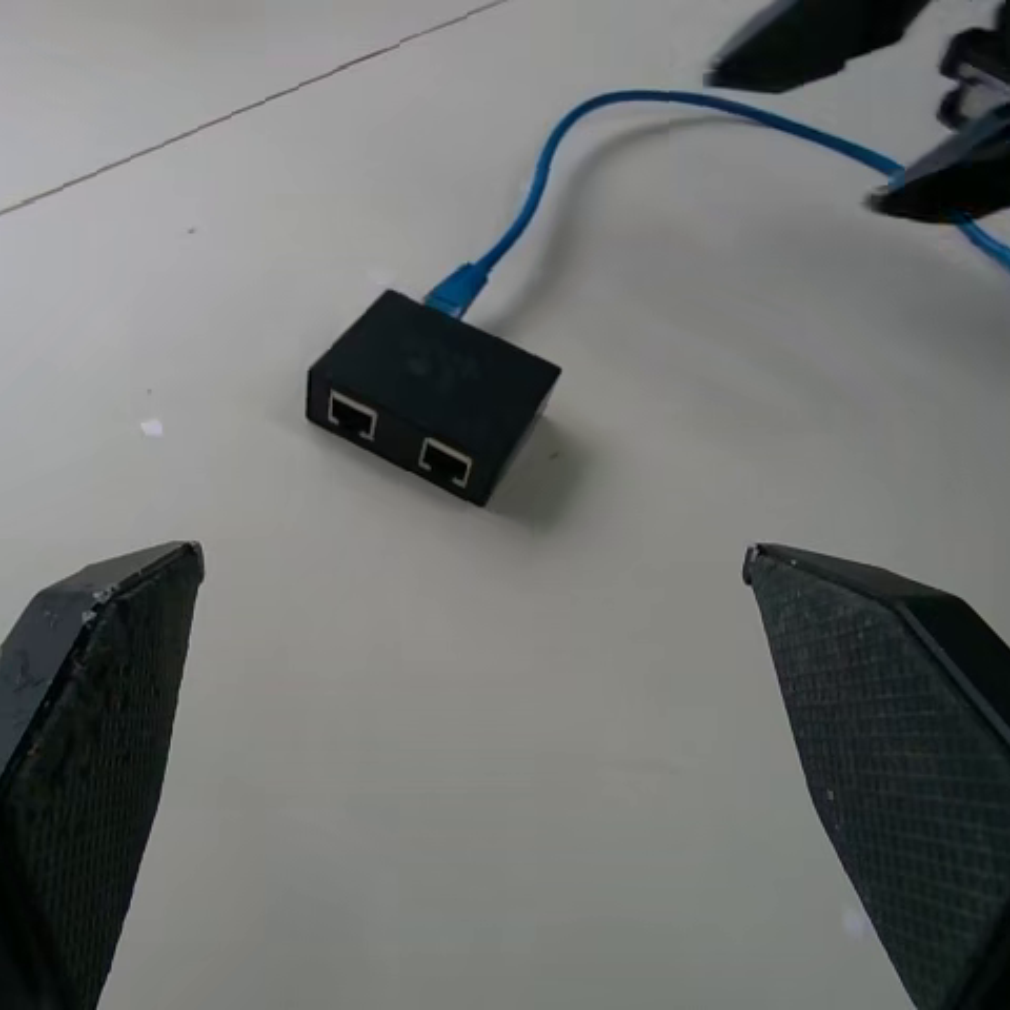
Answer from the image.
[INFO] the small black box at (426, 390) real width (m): 0.055
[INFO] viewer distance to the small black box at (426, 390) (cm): 21.4
